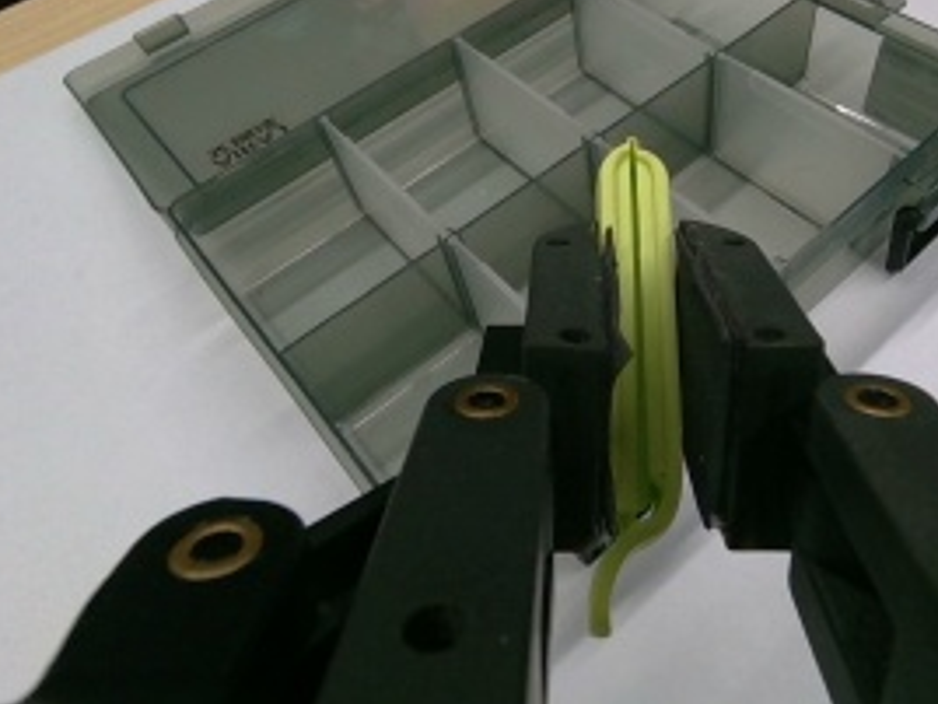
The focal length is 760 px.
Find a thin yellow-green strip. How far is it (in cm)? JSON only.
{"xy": [642, 323], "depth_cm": 9.5}
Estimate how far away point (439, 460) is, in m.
0.064
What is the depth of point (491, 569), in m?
0.053
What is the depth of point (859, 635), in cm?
6.7
